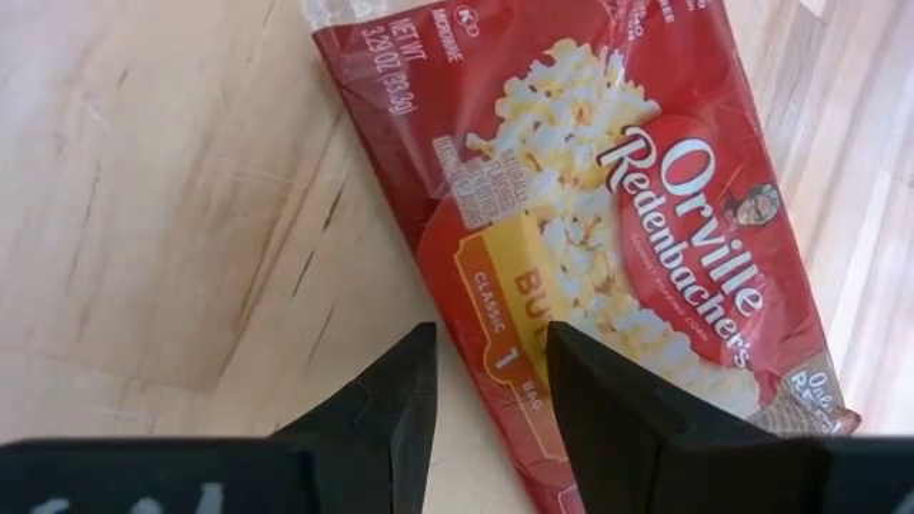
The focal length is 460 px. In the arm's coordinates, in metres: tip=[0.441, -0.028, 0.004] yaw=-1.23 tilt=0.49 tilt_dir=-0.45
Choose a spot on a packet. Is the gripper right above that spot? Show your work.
Packet: at (614, 200)
Spot straight below the gripper: (499, 337)
Error right in the picture ≈ 0.028 m
Error up in the picture ≈ 0.033 m
Picture right, in the arm's axes = (cos(yaw), sin(yaw)) = (cos(-1.23), sin(-1.23)) = (0.334, -0.942)
Picture up, in the arm's axes = (-sin(yaw), cos(yaw)) = (0.942, 0.334)
Move = error right × picture right + error up × picture up = 0.028 × (0.334, -0.942) + 0.033 × (0.942, 0.334) = (0.040, -0.015) m
New position = tip + move = (0.441, -0.028) + (0.040, -0.015) = (0.481, -0.043) m
Length of the move = √(0.040² + (-0.015)²) = 0.043 m
Lined up (within 0.02 m)? 0.043 ≥ 0.02, so no
